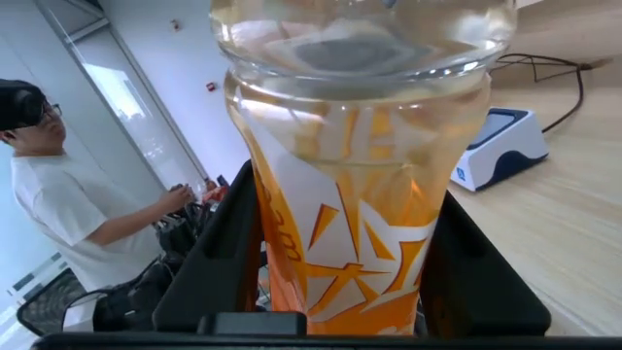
Need to know if the point at (x=590, y=81) is further from the camera than the point at (x=189, y=101). Answer: no
Please estimate how far the point at (x=594, y=287) lies from the point at (x=185, y=77). In centimeters, please. Answer: 385.1
The point at (x=541, y=279) closer than the point at (x=157, y=83)? Answer: yes
